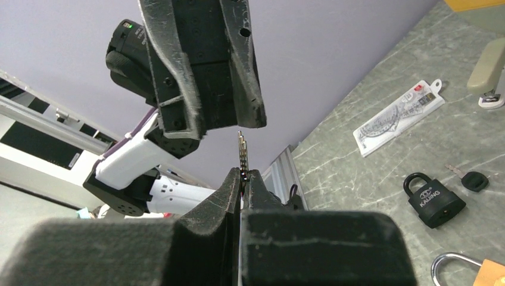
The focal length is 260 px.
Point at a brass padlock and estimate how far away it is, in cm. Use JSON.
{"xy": [493, 269], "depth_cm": 28.8}
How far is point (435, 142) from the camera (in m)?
0.43
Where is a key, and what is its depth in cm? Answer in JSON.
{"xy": [474, 180], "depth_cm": 35.2}
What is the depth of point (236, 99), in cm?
18.7
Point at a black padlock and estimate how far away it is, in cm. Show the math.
Location: (435, 202)
Edges: (408, 176), (450, 218)
Apparent size = sqrt((450 - 408)^2 + (218 - 176)^2) = 59 px
True size: about 8.6 cm
Depth = focal length * true size / apparent size = 260 * 8.6 / 59 = 37.9 cm
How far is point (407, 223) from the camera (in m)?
0.40
